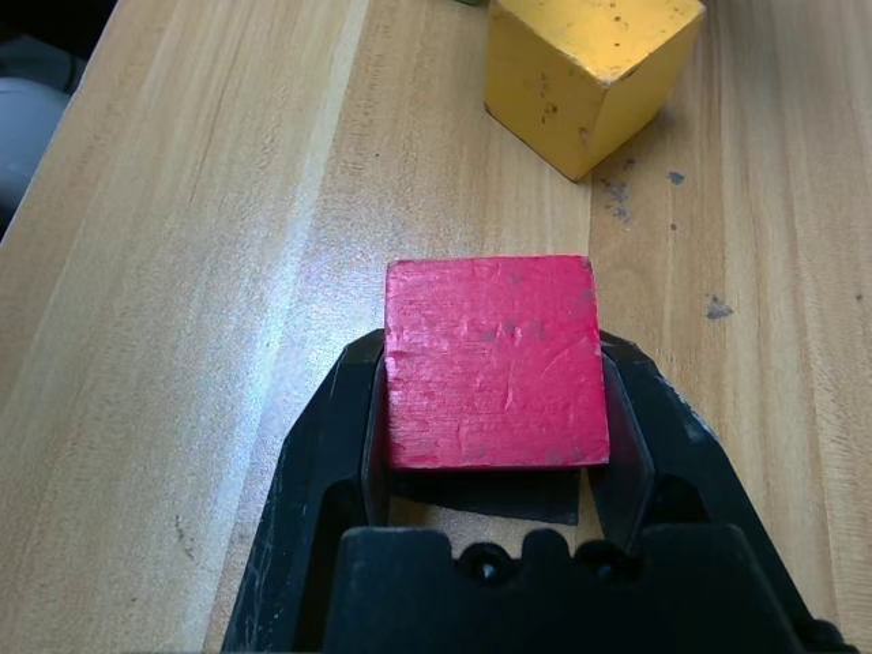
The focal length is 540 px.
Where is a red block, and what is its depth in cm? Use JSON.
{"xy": [492, 361], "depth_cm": 10.7}
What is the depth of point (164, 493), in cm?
13.2
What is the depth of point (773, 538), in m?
0.125
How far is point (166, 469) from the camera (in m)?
0.134
